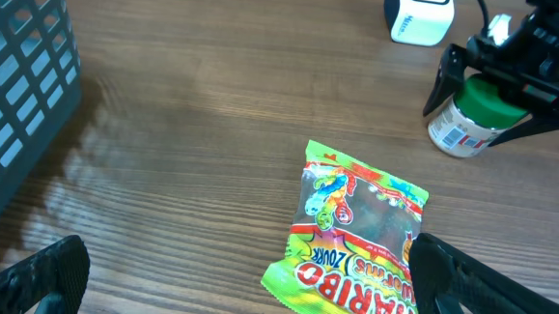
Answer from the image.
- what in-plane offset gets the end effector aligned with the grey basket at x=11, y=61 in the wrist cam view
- Left 19.1 cm, then up 2.0 cm.
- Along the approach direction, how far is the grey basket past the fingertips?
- 17.9 cm.
